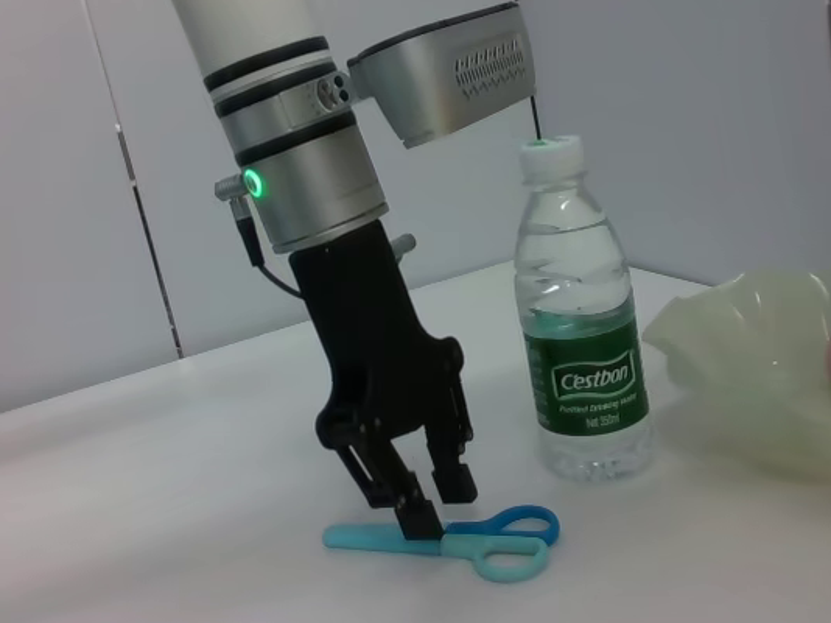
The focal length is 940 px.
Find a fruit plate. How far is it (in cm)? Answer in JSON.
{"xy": [743, 343], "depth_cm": 57.6}
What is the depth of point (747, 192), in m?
0.710
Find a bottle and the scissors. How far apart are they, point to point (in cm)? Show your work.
Bottle: pixel (573, 276), depth ≈ 47.0 cm
Scissors: pixel (473, 541), depth ≈ 45.3 cm
Difference across the image ≈ 13.6 cm
Depth difference = 47.0 - 45.3 = 1.7 cm
Total distance = √(difference across the image² + depth difference²) = √(13.6² + 1.7²) = 13.7 cm
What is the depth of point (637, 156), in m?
0.830
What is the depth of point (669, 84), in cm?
76.0
